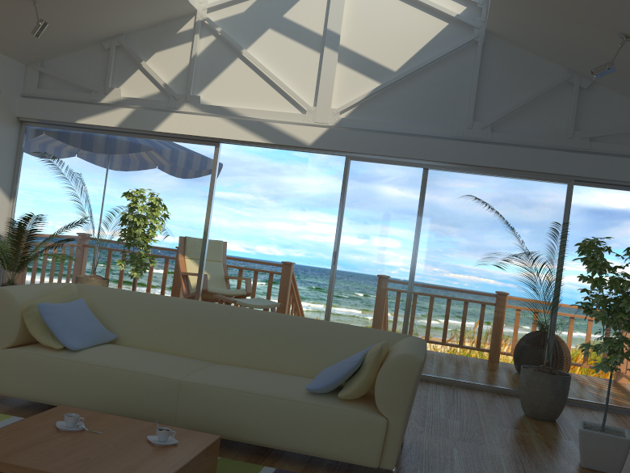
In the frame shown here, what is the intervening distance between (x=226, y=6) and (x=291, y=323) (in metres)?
3.96

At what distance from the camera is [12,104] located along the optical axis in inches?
286

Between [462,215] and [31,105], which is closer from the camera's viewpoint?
[462,215]

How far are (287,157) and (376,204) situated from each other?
695 cm

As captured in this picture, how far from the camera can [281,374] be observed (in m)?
4.11

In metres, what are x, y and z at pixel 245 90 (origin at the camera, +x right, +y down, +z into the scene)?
(-0.69, -1.44, 7.01)

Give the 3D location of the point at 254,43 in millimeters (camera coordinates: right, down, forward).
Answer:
(-592, -1897, 7009)

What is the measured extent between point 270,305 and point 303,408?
3.96m

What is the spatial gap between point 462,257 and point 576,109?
1.65 metres

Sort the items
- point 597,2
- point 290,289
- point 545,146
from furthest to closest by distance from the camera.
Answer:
1. point 290,289
2. point 545,146
3. point 597,2

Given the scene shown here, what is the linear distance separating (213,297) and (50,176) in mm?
2242

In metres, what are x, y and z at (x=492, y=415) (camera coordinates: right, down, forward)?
(1.34, 1.35, 5.45)

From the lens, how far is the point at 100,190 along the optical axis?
7287 millimetres

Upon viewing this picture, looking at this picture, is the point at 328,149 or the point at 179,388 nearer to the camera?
the point at 179,388

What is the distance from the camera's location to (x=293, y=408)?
3611 mm

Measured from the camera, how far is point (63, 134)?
738 centimetres

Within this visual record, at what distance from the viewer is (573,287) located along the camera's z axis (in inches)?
253

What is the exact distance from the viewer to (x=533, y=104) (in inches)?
256

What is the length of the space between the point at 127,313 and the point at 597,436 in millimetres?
2948

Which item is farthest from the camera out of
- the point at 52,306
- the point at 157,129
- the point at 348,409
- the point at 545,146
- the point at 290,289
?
the point at 290,289

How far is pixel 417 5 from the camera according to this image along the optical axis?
22.1 ft

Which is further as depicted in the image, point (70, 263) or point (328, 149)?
point (70, 263)

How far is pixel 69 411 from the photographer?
3.30 metres
